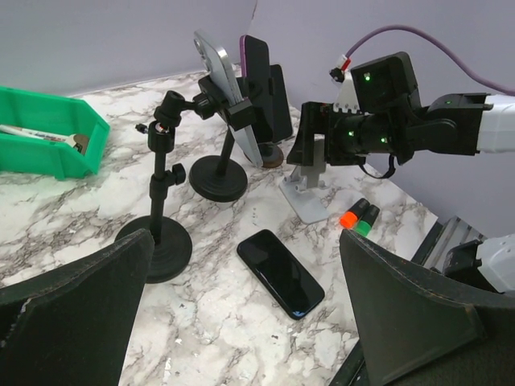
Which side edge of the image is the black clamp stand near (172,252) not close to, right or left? Right
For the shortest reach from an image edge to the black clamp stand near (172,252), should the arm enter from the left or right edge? Left
